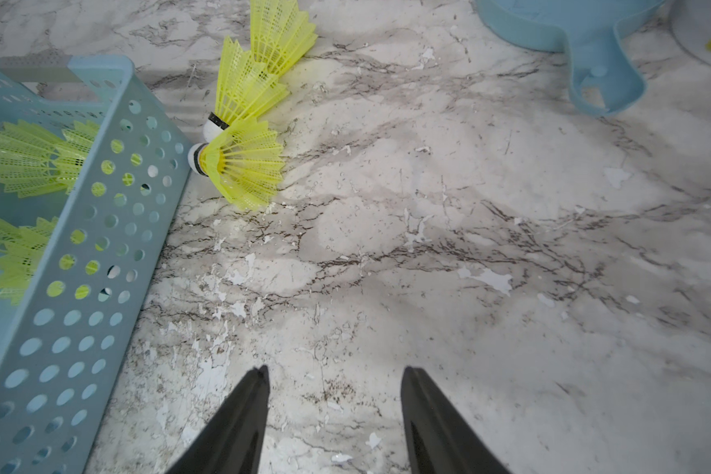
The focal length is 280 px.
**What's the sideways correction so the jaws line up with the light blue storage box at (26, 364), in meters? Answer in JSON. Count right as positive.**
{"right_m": -0.158}

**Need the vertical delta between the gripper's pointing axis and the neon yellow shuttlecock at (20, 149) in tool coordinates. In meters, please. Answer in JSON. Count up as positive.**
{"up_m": 0.042}

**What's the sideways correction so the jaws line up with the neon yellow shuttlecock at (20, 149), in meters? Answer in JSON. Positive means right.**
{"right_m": -0.259}

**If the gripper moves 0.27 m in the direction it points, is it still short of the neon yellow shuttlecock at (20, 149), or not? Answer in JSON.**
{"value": false}

